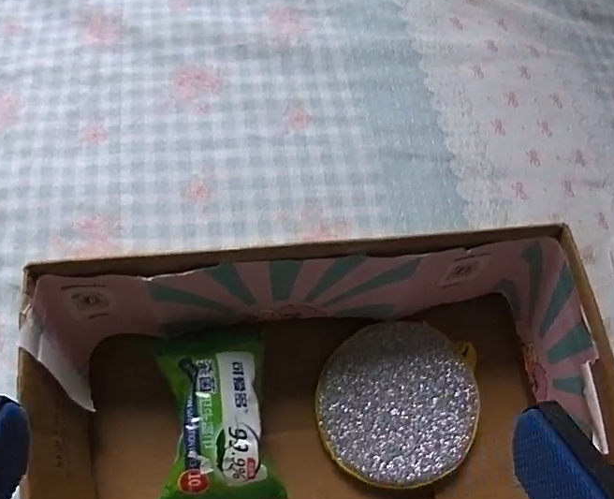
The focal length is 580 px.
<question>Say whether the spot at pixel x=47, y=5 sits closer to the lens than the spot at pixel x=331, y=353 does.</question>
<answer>no</answer>
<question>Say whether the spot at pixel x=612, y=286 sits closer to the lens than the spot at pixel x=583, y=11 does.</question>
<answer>yes</answer>
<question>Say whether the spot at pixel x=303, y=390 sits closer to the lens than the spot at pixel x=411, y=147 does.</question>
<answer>yes</answer>
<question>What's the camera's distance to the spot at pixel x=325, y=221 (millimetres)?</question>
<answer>around 423mm</answer>
